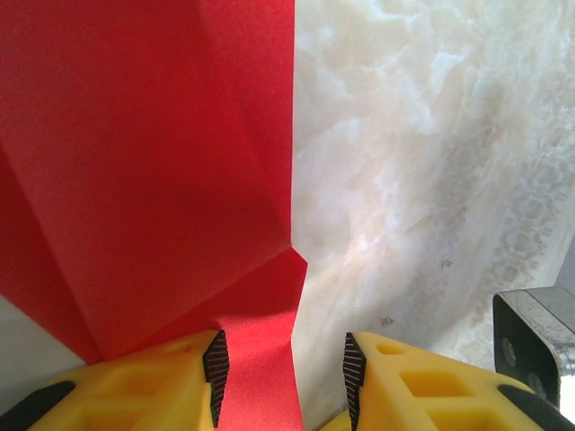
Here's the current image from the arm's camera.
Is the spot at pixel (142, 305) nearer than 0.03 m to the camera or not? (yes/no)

no

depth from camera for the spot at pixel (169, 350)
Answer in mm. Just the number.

77

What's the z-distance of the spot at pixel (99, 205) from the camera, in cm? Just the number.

6.4

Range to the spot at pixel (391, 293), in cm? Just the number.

15.5

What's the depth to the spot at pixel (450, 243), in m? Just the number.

0.184

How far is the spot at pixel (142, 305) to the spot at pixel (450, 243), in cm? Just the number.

16.1

